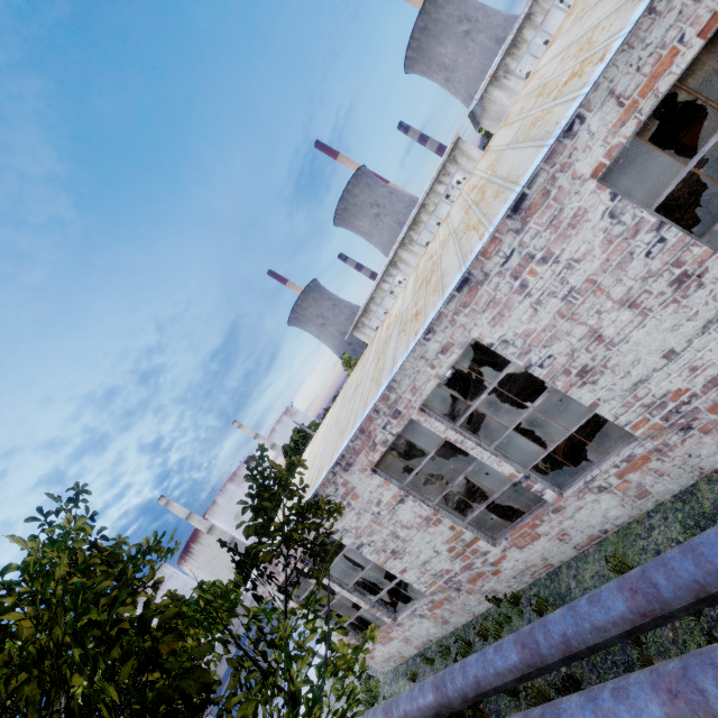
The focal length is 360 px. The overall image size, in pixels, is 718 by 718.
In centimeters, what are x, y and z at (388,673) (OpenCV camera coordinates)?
(91, 961, 1096)

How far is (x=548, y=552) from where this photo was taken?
7.30 metres

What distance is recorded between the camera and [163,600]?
16.4 feet

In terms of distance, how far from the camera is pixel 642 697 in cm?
375

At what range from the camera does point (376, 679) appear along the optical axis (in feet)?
36.0

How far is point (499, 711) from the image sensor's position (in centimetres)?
673

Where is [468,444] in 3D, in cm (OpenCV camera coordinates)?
(205, 161, 672)

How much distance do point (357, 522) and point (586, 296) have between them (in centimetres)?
671

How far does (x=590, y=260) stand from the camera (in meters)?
4.89

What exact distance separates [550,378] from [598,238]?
2158 mm

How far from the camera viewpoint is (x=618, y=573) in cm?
588

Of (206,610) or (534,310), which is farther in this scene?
(534,310)

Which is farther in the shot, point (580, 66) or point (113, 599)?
point (580, 66)

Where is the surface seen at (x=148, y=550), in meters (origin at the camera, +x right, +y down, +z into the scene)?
(-2.89, 2.63, 4.93)

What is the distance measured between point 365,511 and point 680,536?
560 cm

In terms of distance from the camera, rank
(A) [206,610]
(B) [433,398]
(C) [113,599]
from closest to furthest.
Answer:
(C) [113,599] → (A) [206,610] → (B) [433,398]

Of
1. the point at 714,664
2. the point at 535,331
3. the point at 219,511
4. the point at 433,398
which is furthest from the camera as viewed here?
the point at 219,511

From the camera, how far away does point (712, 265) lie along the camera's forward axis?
4543mm

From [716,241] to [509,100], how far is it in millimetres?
18730

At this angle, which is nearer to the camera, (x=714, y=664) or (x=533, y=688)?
(x=714, y=664)

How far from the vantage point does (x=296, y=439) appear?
55562 mm

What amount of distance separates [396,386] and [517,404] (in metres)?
8.08

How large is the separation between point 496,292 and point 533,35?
24045mm
